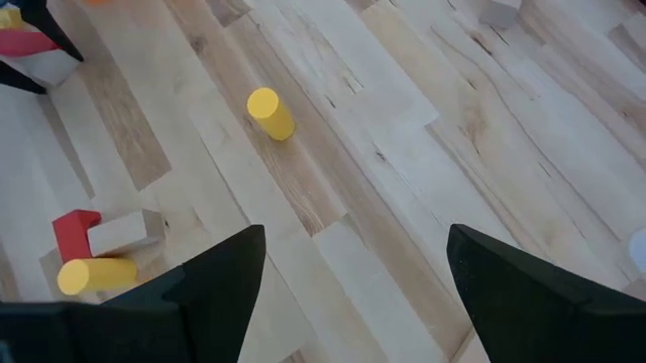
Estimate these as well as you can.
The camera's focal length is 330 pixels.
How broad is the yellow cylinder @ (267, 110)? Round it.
0.03 m
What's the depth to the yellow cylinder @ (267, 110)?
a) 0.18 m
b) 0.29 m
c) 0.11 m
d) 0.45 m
b) 0.29 m
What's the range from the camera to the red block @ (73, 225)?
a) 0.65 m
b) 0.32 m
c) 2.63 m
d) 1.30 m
b) 0.32 m
